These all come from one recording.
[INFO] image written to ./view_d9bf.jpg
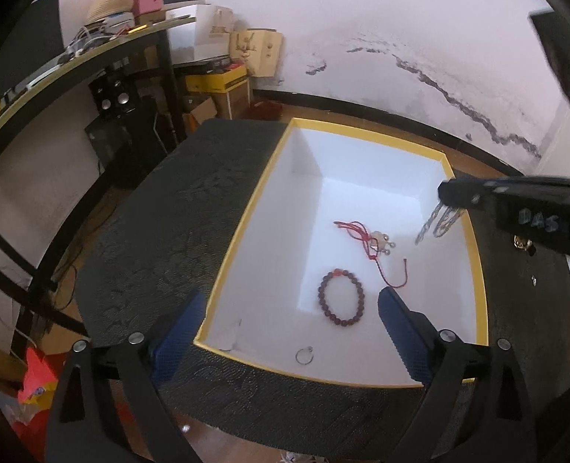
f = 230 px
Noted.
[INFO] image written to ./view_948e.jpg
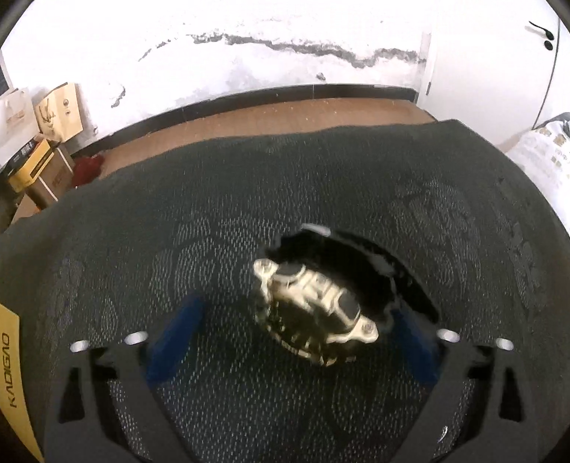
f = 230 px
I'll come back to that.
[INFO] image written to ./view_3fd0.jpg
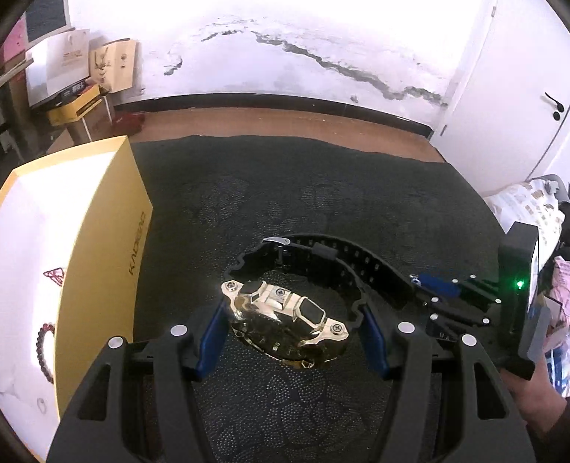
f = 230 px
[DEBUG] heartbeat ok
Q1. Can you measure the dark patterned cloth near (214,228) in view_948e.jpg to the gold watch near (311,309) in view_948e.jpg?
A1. 10cm

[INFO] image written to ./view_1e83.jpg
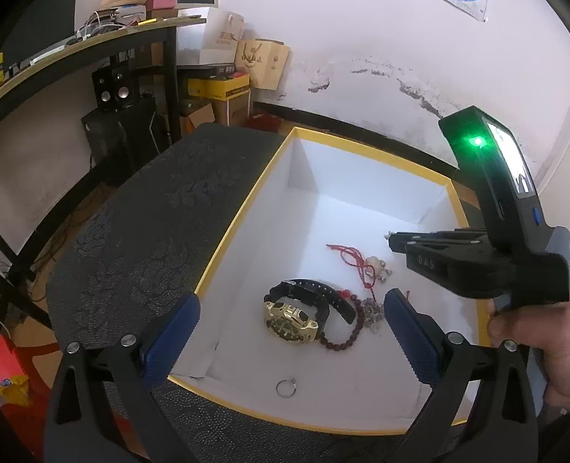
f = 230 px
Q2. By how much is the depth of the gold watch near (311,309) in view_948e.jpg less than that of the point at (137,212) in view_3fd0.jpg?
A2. 13cm

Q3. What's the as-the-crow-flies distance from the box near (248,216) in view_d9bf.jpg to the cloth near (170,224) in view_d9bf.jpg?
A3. 19cm

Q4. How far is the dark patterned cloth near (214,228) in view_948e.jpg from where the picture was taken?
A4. 15cm

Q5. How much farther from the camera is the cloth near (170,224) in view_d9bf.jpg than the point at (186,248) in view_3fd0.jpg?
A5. 9cm

